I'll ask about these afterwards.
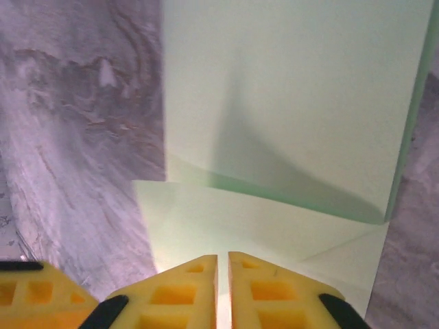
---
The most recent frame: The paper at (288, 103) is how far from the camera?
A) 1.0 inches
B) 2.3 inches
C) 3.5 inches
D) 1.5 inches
C

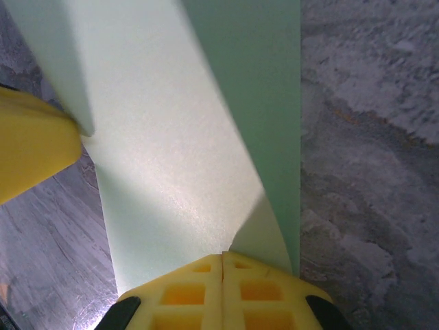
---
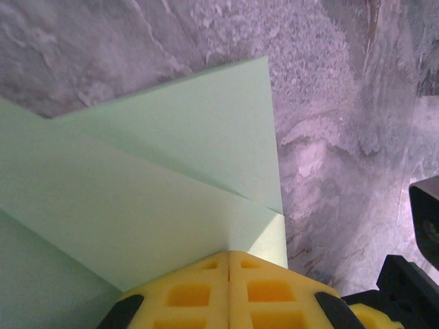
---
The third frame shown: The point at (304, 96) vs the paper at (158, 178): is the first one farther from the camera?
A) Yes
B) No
A

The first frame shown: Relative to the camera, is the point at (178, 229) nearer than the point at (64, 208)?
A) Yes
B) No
A

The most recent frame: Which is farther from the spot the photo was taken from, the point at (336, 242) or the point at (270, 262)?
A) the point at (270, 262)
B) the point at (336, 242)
B

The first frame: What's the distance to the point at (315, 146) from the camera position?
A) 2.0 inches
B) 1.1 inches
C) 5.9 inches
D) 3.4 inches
D

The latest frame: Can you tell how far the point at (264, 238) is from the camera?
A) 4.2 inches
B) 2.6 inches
A

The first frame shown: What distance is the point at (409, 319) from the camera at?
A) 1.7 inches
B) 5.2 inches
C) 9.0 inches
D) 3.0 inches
D

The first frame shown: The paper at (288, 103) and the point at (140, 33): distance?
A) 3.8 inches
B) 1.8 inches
A

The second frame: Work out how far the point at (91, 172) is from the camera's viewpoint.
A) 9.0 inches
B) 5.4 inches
B

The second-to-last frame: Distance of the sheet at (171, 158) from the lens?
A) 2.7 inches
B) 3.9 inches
B

